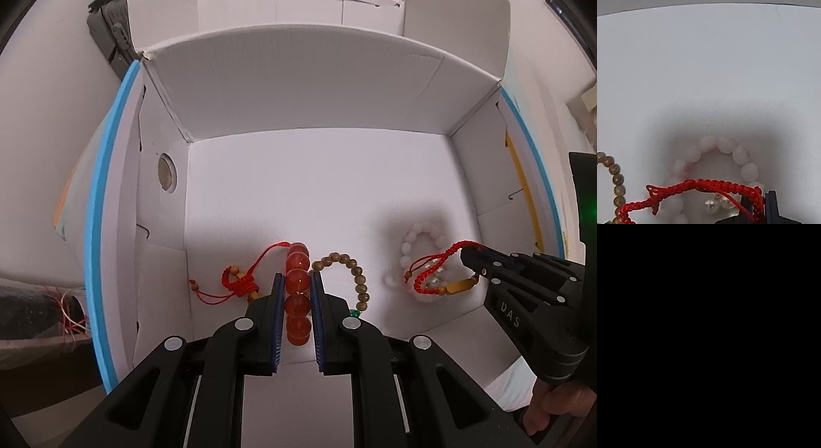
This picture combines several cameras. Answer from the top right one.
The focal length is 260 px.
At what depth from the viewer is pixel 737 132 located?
0.17m

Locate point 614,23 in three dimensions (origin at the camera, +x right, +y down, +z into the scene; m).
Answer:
(-0.092, -0.083, 0.221)

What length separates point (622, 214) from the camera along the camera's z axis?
132 mm

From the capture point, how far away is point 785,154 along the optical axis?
16.0 cm

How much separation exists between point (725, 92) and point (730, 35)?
4.7 cm

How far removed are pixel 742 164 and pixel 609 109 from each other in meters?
0.11

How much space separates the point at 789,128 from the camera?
0.540 feet

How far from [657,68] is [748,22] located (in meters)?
0.08

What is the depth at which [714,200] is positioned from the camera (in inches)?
6.10

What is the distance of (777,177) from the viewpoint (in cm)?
15.7

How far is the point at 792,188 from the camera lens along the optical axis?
0.15m

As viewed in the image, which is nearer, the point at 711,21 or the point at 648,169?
the point at 648,169

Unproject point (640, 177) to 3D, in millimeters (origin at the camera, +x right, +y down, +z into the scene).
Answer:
(-50, 45, 176)

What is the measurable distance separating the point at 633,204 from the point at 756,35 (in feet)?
0.48

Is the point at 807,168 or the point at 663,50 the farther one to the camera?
the point at 663,50

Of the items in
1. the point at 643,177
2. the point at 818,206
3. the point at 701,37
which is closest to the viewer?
the point at 818,206

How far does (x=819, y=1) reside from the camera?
17.9 cm

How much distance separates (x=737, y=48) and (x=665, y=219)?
13.3 cm

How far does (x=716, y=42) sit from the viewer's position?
0.19 meters

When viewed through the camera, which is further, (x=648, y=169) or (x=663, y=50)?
(x=663, y=50)

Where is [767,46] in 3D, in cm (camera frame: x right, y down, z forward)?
(4.2, -5.0, 18.5)

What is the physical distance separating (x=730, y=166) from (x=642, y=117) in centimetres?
7.5

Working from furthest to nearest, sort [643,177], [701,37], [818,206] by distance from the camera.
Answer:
1. [701,37]
2. [643,177]
3. [818,206]
